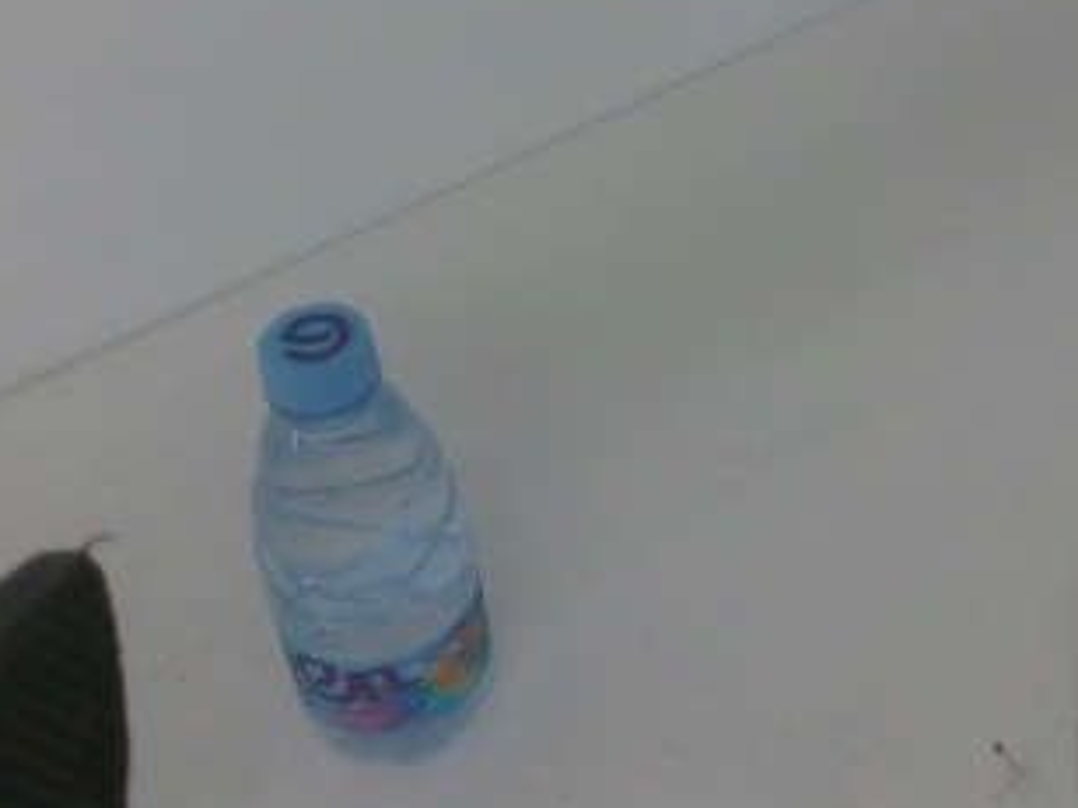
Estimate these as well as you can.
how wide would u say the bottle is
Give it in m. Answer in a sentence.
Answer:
It's about 0.062 m across.
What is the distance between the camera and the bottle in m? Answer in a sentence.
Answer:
It's roughly 0.439 m from the lens.
